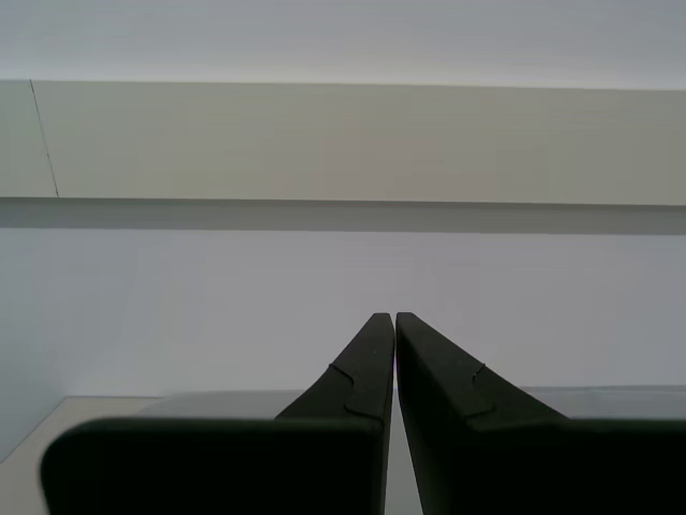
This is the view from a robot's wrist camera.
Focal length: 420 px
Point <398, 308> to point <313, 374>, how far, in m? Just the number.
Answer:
0.148
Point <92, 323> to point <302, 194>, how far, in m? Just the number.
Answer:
0.340
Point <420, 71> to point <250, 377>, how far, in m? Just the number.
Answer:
0.431
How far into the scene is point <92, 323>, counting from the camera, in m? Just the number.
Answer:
0.540
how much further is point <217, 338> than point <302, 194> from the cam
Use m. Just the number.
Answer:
0.124
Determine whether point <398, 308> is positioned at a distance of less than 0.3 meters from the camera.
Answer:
no
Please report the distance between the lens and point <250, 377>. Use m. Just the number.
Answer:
0.570
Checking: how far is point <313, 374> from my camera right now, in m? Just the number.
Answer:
0.571
